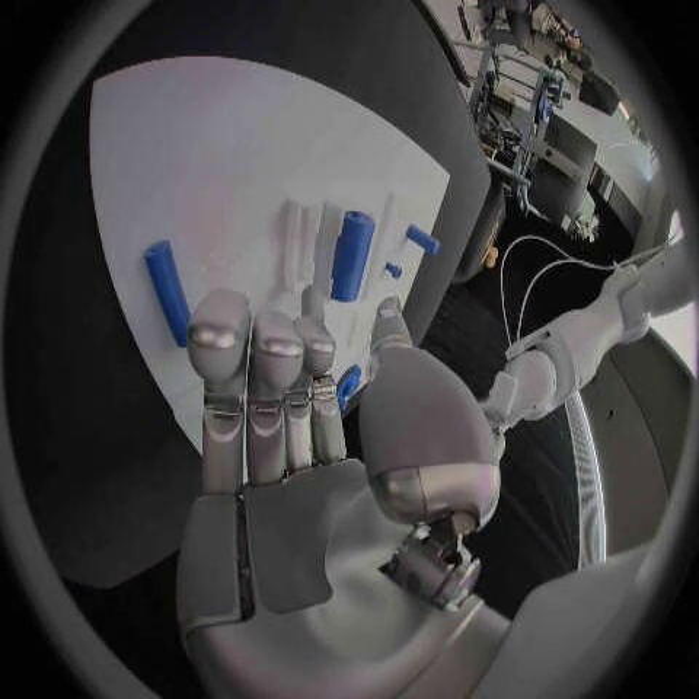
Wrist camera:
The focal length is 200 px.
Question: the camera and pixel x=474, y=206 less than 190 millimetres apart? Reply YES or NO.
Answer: NO

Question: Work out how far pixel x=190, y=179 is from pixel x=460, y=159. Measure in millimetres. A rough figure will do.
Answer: 371

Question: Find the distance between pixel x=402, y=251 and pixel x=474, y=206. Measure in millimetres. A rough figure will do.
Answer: 393

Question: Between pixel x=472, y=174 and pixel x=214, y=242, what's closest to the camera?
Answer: pixel x=214, y=242

